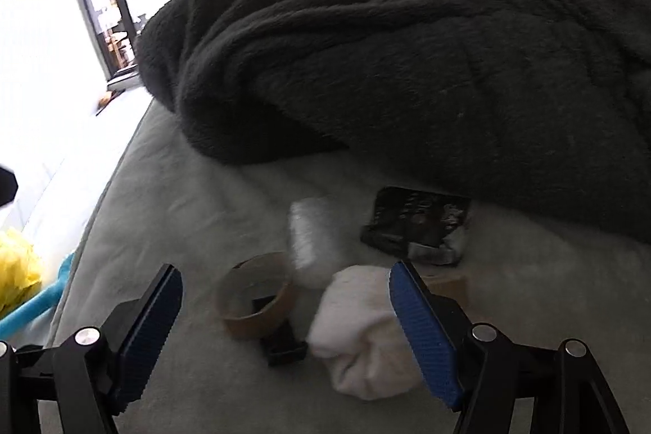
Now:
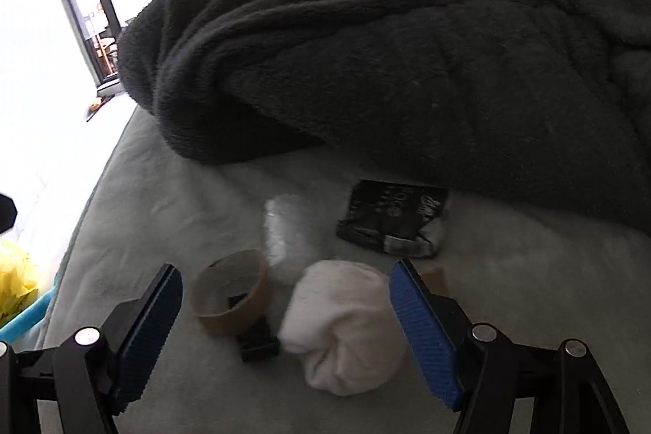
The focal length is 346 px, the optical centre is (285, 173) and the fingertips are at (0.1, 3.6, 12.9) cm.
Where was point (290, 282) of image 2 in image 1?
[317, 286]
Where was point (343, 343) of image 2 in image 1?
[376, 348]
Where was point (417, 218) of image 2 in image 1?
[441, 226]
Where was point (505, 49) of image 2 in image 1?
[530, 62]
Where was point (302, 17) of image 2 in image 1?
[331, 20]
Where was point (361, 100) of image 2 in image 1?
[390, 107]
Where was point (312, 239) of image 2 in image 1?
[338, 244]
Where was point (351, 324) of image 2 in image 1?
[386, 329]
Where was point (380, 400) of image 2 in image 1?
[409, 404]
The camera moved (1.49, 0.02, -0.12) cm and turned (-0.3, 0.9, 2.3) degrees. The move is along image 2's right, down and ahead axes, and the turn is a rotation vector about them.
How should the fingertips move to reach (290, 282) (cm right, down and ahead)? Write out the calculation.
Match in image 1: (317, 286)
Lens distortion: small
Without the rotation = (317, 286) rotated by (0.3, -0.9, -2.3) degrees = (316, 283)
Disparity in x = 316 - 290 = 26 px
Pixels from centre = 316 - 285 = 31 px
Depth = (focal length * move right - pixels from centre * move ahead) / disparity = (346 * 1.49 - 31 * (-0.12)) / 26 = (515.54 - (-3.72)) / 26 = 519.26 / 26 = 20.0 cm
Right of the camera: about 0.3 cm
Down from the camera: about 6.5 cm
From the fingertips = (right, down, depth) - fingertips = (0.3, 6.5, 20.0) - (0.1, 3.6, 12.9) = (0.2, 2.9, 7.1) cm
Between the fingers? no
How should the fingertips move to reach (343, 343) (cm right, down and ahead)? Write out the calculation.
Match in image 1: (376, 348)
Lens distortion: too large to triangulate
Estimated depth: about 12.5 cm
Right of the camera: about 2.3 cm
Down from the camera: about 6.8 cm
From the fingertips = (right, down, depth) - fingertips = (2.3, 6.8, 12.5) - (0.1, 3.6, 12.9) = (2.2, 3.2, -0.4) cm
Between the fingers? no
